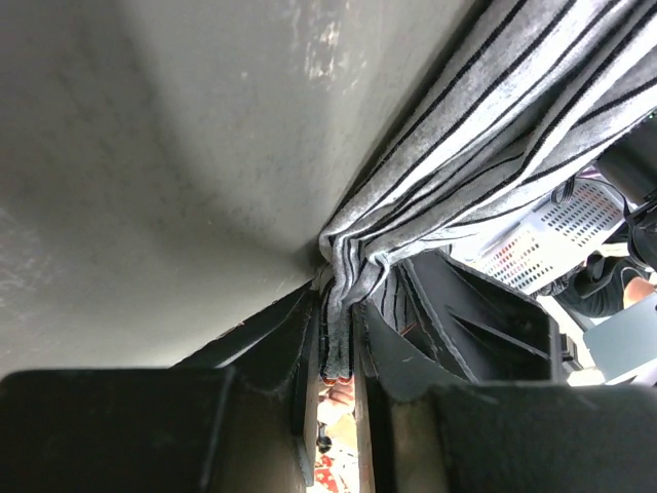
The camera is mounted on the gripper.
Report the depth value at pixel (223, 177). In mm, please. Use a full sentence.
Relative to the camera, pixel (223, 177) sits at a depth of 67 mm.
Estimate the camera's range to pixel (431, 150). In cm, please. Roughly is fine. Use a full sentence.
Pixel (431, 150) lies at roughly 9 cm from the camera.
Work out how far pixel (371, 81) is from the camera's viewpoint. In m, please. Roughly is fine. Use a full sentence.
The camera sees pixel (371, 81) at a depth of 0.07 m.
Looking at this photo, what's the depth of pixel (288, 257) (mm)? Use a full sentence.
The distance between the lens and pixel (288, 257) is 122 mm.
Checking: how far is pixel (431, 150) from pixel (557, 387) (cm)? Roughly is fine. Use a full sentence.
The straight-line distance between pixel (431, 150) and pixel (557, 387) is 7 cm.
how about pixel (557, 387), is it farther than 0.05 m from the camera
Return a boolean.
False
